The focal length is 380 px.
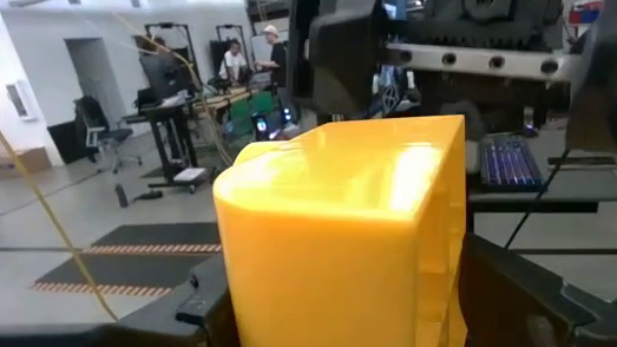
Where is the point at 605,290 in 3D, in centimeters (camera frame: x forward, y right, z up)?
(174.7, 145.3, -57.3)

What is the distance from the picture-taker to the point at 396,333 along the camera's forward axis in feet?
0.193

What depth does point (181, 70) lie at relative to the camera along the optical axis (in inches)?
167.86

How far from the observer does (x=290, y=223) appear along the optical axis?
0.191 feet

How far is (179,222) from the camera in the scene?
3.525 meters

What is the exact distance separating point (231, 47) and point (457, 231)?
205.93 inches

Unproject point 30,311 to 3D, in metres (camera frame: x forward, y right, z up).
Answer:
(2.596, -1.854, -0.920)

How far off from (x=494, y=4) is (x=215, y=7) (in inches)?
227.90

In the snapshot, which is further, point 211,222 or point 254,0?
point 254,0

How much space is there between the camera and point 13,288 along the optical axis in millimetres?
2916

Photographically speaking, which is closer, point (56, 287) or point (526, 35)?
point (526, 35)

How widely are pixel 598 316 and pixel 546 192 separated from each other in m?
0.984

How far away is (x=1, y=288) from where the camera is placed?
2.950 meters

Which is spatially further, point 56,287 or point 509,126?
point 56,287

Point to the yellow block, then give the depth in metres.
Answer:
[345,250], 0.057 metres

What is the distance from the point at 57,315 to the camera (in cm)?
247.7

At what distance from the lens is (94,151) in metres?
5.869

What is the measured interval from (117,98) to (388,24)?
247.19 inches
